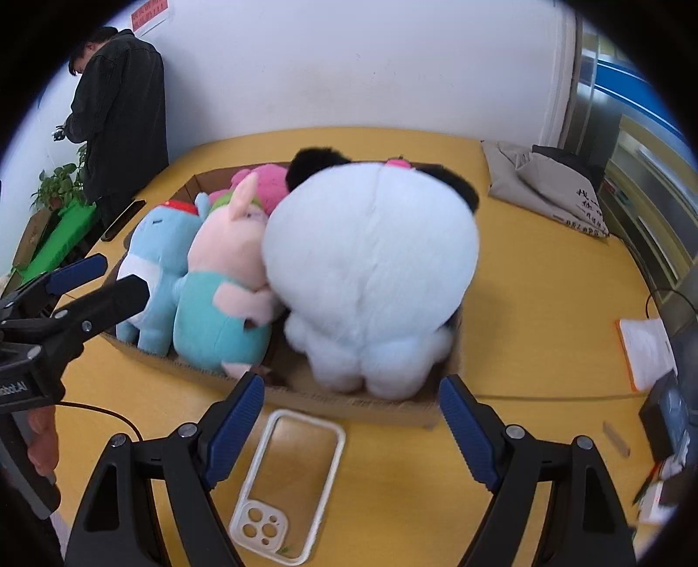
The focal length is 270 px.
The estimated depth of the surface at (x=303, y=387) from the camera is 0.251 m.
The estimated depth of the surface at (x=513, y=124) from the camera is 0.583 m.
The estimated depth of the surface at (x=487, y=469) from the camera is 0.064 m.
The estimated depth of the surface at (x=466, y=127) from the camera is 0.647 m.
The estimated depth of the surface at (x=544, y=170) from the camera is 0.417 m.
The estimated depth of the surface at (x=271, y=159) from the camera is 0.601 m.
